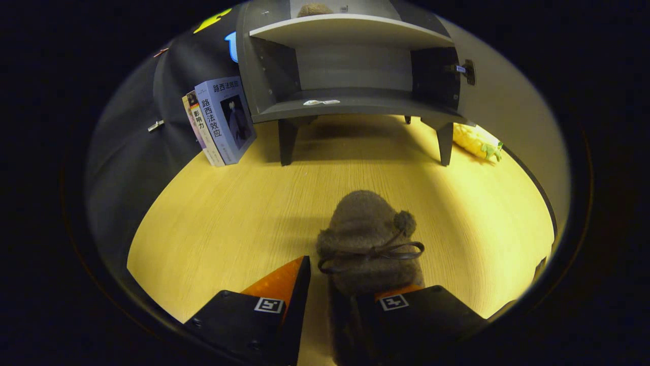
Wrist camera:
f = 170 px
which one closer to camera, point (290, 175) or the wooden table at pixel (218, 218)?
I'd say the wooden table at pixel (218, 218).
What is the depth value of the grey shoe cabinet at pixel (264, 76)?
The depth is 8 inches.
How far does the grey shoe cabinet at pixel (264, 76) sit from the wooden table at pixel (218, 218)?
Looks like 11 inches.
